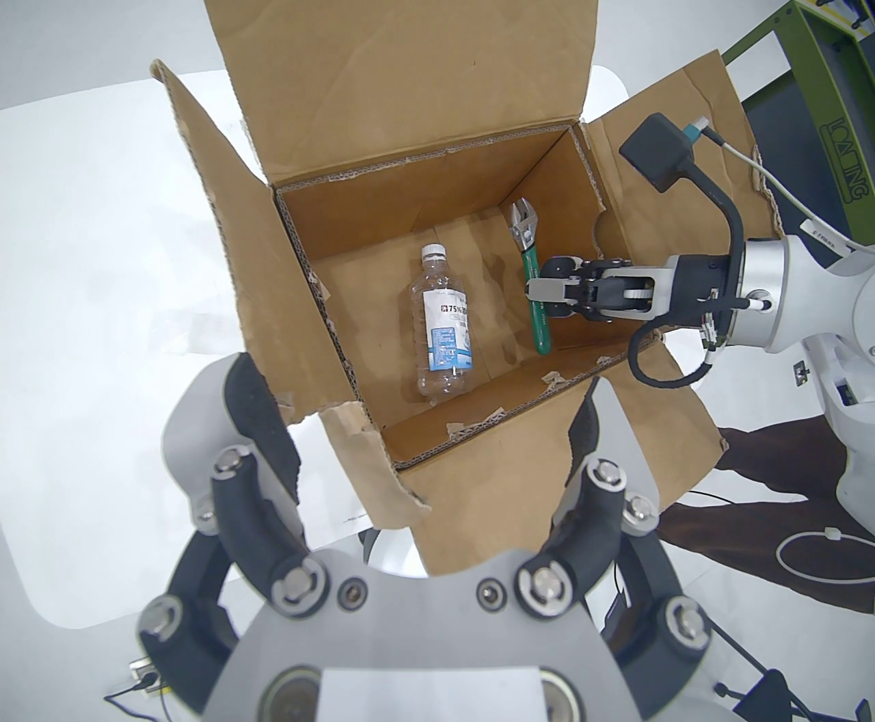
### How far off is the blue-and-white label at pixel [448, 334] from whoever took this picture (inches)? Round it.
About 14 inches.

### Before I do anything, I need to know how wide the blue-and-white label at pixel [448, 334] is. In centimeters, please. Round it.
5 centimeters wide.

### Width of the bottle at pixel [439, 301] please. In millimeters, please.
Best guess: 61 millimeters.

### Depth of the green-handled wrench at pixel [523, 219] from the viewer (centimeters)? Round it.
33 centimeters, roughly.

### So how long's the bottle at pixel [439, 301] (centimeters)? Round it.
19 centimeters or so.

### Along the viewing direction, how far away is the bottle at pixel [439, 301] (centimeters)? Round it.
Approximately 37 centimeters.

